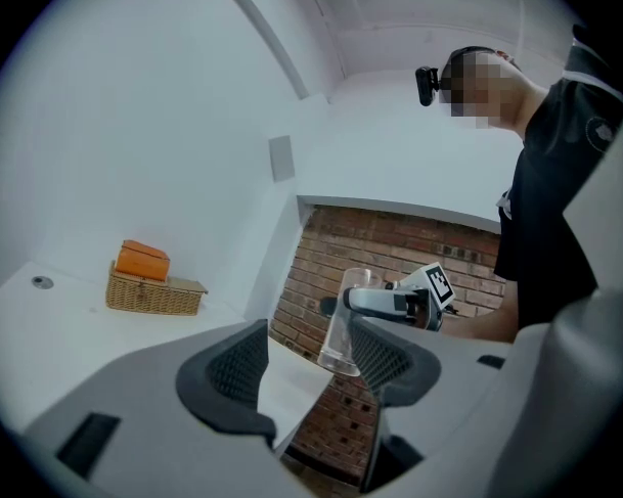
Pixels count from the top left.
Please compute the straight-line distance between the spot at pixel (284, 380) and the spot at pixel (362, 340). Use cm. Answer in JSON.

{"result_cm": 35.8}

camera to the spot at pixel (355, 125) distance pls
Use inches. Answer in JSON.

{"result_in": 29.8}

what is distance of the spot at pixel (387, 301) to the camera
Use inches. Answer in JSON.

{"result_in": 6.3}

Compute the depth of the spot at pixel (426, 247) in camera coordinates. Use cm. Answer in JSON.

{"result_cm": 53.9}

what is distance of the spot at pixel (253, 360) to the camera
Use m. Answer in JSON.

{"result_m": 0.071}

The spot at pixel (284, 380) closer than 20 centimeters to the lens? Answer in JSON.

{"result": false}

